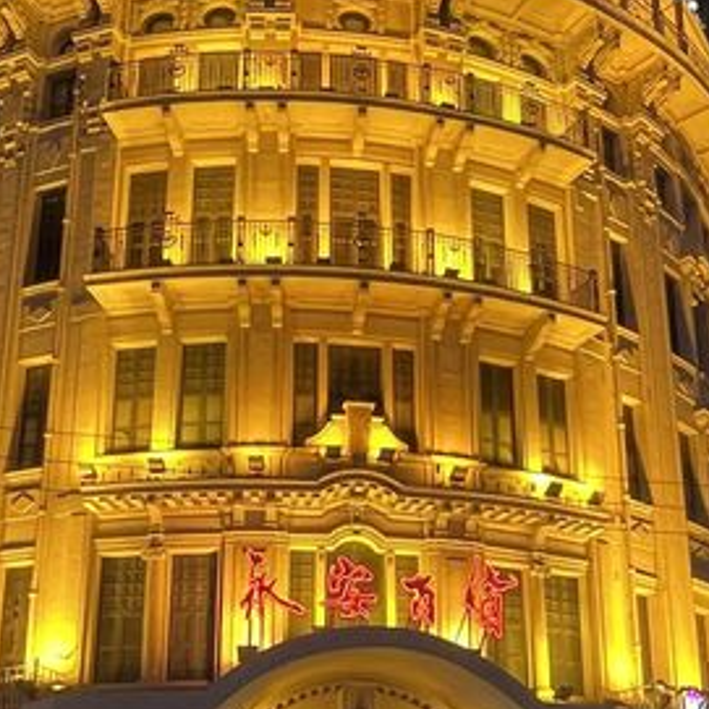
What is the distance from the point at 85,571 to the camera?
794 inches

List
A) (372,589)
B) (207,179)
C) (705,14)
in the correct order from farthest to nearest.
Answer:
(705,14), (207,179), (372,589)

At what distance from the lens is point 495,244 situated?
77.6 ft

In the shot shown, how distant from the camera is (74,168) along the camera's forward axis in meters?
23.9

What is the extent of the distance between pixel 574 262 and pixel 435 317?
3.65 m

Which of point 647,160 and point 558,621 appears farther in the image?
point 647,160

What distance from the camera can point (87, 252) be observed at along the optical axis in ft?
75.2

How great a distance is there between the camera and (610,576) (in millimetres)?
21323

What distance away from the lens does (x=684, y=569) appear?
22388mm

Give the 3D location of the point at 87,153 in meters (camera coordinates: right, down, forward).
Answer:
(-5.05, -3.77, 23.96)

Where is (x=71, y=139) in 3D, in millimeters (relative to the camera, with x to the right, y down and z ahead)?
(-5435, -4082, 24378)

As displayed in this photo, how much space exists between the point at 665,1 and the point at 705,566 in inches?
537

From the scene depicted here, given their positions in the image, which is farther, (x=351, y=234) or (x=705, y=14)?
(x=705, y=14)

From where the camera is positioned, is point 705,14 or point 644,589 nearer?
point 644,589

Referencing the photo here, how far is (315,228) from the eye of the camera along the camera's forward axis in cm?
2257

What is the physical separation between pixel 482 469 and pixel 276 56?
896cm

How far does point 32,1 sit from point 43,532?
1152cm

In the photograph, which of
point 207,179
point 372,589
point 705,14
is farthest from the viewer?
point 705,14

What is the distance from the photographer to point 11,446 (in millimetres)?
21751

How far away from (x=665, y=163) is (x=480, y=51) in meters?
5.19

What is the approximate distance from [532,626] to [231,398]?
6372mm

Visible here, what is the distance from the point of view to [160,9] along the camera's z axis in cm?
2559

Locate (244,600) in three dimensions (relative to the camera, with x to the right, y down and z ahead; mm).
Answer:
(-1746, 3915, 19445)
